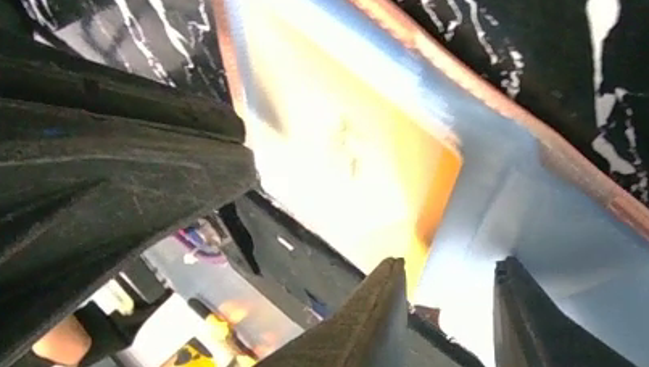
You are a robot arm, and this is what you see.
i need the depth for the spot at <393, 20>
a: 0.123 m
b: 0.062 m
a
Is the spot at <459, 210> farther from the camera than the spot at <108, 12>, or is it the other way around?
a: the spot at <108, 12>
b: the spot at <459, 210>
a
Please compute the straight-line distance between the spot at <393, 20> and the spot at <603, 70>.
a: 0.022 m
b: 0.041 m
b
